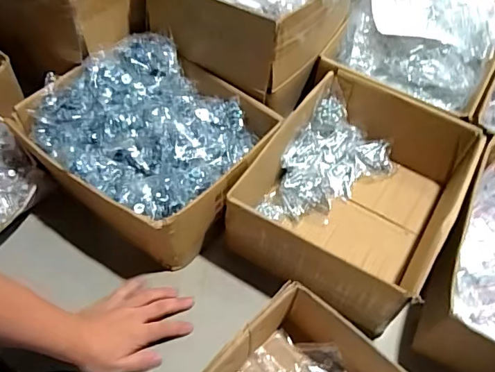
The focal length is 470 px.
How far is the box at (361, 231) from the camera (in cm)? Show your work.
Endpoints: (467, 123), (346, 317)
Physical size ≈ 33.8 cm
Size in pixels = √((467 - 346)² + (317 - 123)²) = 229 px
Distance = focal length · physical size / size in pixels = 470 · 33.8 / 229 = 69.4 cm
